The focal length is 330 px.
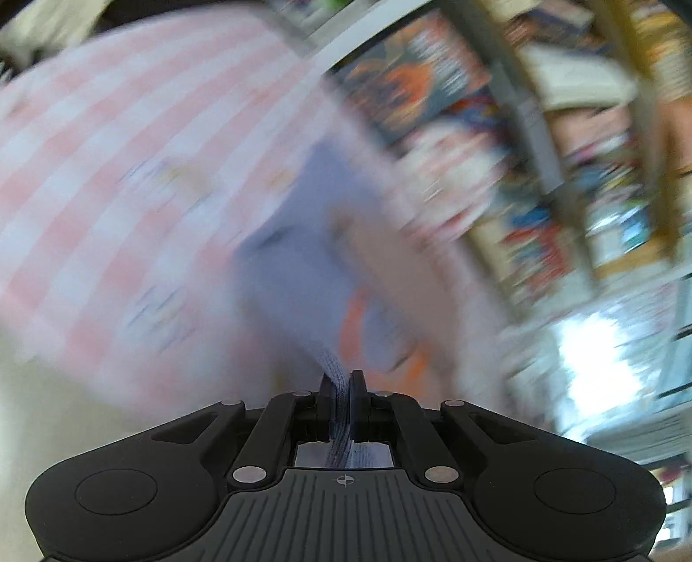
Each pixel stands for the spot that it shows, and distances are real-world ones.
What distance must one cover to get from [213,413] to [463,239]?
76.6 cm

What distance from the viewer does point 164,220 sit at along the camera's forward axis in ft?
0.664

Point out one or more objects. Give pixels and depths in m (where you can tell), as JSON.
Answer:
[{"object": "lilac-and-pink sweater", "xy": [302, 269]}, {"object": "worktop", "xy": [105, 173], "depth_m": 0.172}, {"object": "shelf", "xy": [543, 142], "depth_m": 0.512}]

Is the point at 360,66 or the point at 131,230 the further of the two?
the point at 360,66

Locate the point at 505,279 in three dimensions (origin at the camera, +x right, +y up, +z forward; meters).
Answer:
(0.445, 0.009, 0.840)

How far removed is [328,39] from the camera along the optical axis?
485 millimetres

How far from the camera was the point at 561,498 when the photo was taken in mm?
42

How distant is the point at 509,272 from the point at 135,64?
36.03 inches

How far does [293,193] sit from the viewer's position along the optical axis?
0.324 m

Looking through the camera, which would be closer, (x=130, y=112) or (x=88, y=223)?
(x=88, y=223)

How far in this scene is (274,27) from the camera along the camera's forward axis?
0.438 m

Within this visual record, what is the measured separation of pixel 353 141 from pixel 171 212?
35.0cm

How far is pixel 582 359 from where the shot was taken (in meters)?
1.521

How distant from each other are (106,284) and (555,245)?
0.981 meters

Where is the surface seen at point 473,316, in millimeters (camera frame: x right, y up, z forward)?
(261, -70, 636)

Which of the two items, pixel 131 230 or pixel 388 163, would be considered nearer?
pixel 131 230

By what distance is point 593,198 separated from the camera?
58.2 cm

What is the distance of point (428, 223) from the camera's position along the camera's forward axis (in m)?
0.607
